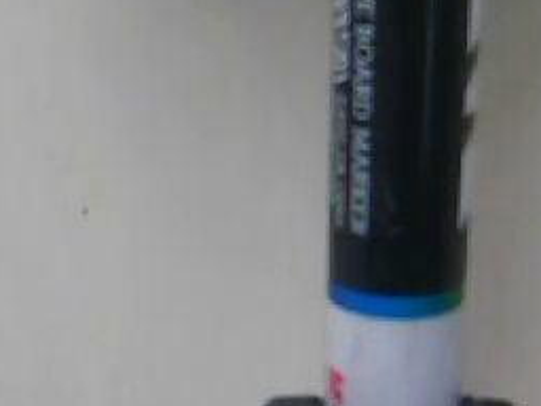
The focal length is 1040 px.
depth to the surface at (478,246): 14.0 centimeters
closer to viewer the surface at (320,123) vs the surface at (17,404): The surface at (320,123)
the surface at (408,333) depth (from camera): 10.0 centimeters
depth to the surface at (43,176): 16.9 centimeters
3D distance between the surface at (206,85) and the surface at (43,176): 3.3 centimeters
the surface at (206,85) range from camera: 15.4 centimeters
